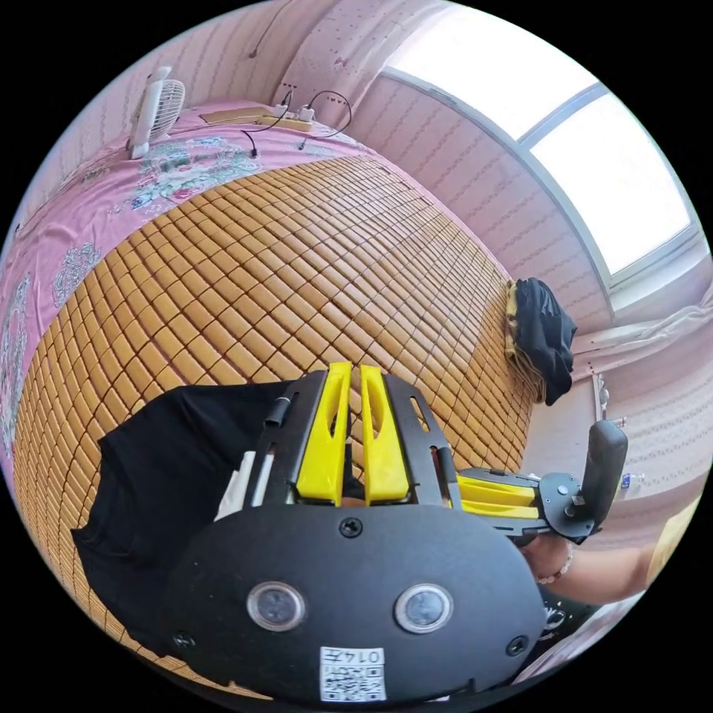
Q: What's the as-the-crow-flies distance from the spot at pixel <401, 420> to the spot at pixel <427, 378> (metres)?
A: 0.190 m
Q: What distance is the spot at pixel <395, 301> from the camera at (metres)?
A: 0.283 m
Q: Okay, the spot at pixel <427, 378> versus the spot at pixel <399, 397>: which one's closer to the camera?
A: the spot at pixel <399, 397>
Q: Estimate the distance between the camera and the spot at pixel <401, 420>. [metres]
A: 0.084 m
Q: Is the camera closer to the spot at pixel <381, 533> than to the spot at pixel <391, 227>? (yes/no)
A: yes
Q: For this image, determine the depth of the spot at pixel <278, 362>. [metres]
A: 0.193 m
